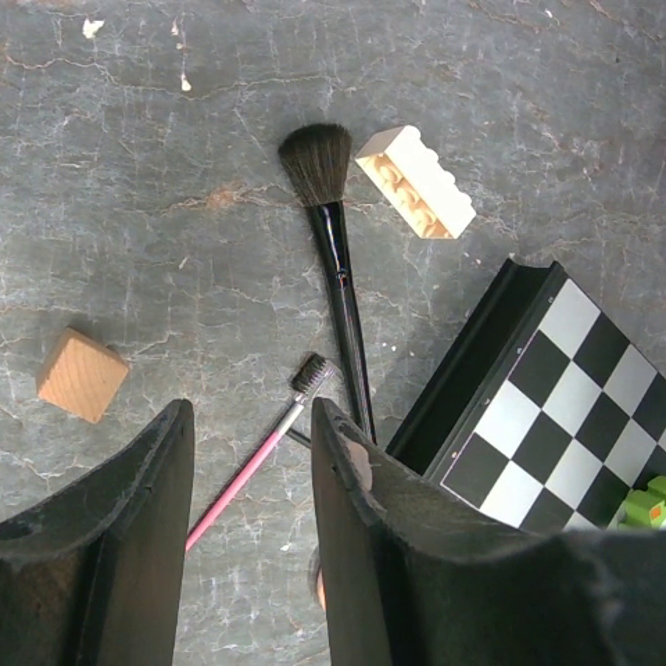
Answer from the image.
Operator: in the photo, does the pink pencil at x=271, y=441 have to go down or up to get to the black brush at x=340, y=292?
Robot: up
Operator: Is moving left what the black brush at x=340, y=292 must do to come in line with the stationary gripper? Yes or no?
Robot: yes
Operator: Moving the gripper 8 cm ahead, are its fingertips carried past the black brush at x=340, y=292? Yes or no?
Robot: no
